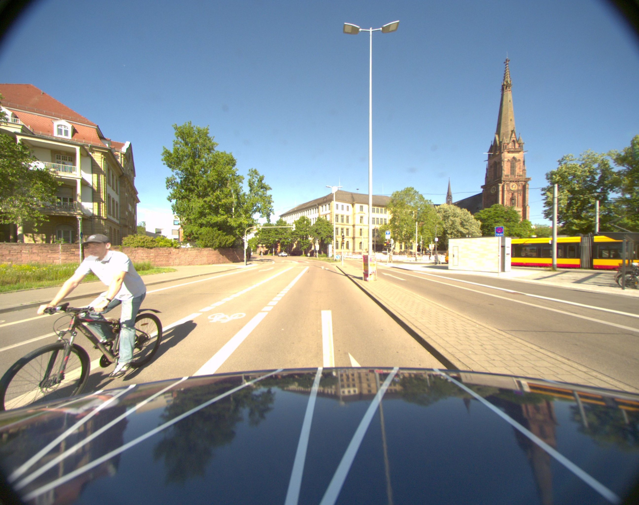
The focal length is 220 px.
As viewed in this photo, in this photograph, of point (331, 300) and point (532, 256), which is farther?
point (532, 256)

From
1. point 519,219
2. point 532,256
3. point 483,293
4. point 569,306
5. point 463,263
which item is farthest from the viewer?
point 519,219

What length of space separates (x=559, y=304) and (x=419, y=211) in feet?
194

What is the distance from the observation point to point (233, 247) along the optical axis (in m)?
37.4

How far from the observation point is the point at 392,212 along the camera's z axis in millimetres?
73204

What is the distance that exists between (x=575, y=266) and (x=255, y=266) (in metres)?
33.8

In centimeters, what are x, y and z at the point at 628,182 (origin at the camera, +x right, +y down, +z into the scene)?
(5003, -1177, 3646)

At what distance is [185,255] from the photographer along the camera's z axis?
27265 mm

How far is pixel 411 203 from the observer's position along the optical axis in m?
65.6

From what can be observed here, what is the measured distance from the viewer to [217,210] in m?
32.5

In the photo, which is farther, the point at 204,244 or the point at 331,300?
the point at 204,244

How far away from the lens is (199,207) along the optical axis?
3104cm

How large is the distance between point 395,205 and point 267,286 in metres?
65.5

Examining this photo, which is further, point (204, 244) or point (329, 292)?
point (204, 244)

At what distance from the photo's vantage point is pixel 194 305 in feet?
25.3

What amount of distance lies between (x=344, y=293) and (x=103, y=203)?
123ft

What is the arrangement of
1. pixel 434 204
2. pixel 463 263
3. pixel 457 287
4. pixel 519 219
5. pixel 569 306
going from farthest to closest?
pixel 519 219 → pixel 434 204 → pixel 463 263 → pixel 457 287 → pixel 569 306

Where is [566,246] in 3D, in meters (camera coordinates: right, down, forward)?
(24.17, -0.79, 22.07)

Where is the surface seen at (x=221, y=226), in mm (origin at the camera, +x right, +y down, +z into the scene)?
(-14154, -4085, 31818)

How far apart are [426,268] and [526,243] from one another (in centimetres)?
1217

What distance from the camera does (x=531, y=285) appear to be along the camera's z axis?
11.2 m

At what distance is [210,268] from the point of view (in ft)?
81.3

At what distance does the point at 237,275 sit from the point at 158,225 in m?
75.3
